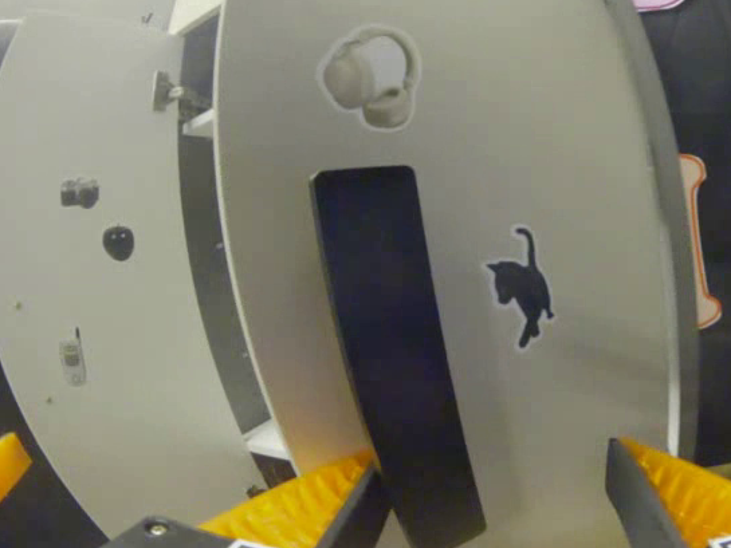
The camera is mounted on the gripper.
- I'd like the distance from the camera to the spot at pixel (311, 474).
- 127 millimeters.
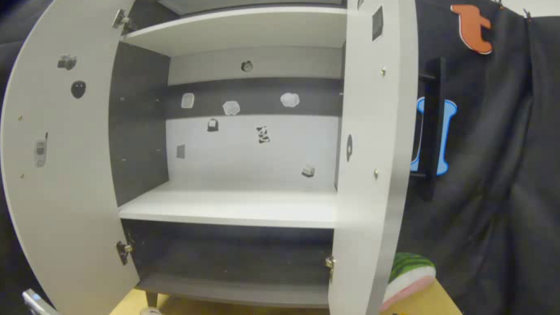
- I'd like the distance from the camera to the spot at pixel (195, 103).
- 699 millimeters.
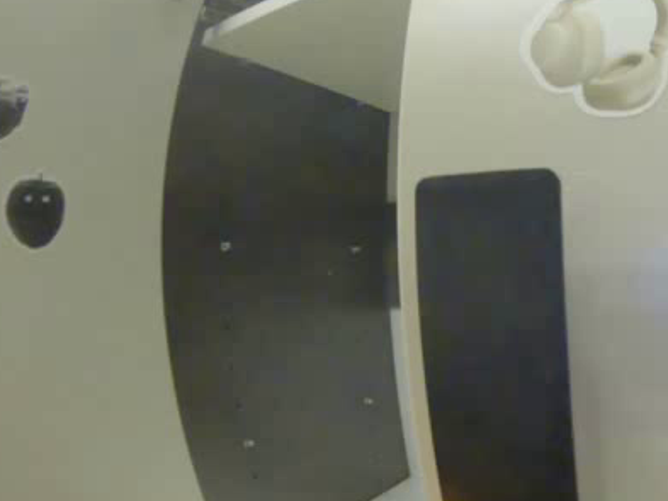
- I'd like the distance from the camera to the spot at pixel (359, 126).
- 518 millimeters.
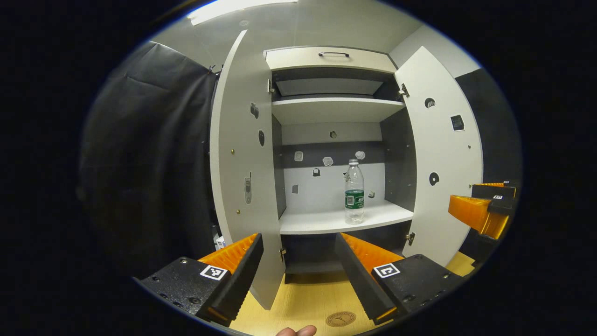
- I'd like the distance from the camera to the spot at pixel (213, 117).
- 154 millimeters.
